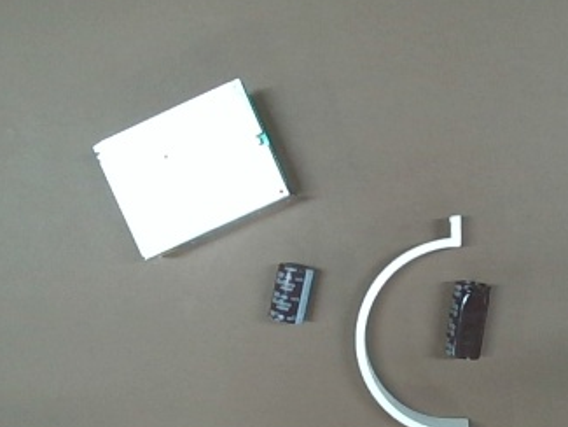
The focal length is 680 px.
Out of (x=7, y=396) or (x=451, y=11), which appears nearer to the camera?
(x=451, y=11)

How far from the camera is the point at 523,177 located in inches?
21.53

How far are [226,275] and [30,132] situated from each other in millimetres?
207

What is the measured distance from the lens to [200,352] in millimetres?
591

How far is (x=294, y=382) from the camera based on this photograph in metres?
0.578

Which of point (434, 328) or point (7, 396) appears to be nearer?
point (434, 328)

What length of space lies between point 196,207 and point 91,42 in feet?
0.567

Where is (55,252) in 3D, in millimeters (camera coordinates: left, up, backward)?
(197, -36, -612)

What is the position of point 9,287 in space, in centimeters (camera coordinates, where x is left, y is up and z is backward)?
(23.9, -6.7, -61.9)

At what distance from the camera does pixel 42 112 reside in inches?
24.15

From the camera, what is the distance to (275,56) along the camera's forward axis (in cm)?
58.1

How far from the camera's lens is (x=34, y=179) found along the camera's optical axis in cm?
61.5

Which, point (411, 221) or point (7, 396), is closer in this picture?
point (411, 221)

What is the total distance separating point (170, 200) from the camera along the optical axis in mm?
554

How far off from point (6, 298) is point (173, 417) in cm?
18.0

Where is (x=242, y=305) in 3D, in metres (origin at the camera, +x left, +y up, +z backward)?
(0.035, -0.080, -0.586)

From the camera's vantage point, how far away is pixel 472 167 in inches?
21.81

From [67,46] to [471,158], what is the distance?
0.351m

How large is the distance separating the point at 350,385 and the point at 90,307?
0.237 meters

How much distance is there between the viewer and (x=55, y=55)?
61.2 centimetres

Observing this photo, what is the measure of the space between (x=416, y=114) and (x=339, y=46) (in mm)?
84
